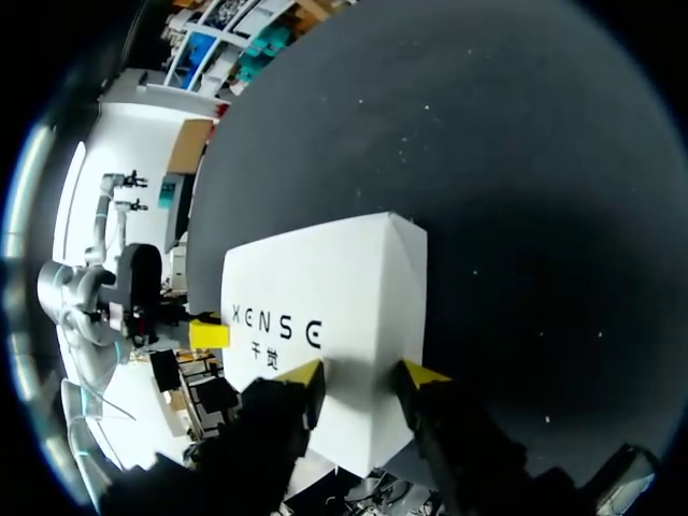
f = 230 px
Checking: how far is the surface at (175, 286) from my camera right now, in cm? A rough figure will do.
201 cm
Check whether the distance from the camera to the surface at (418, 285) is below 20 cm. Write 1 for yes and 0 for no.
1
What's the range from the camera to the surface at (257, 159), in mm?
275 mm
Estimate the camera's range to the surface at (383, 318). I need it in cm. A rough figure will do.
9 cm
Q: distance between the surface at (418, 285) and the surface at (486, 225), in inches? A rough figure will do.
2 in
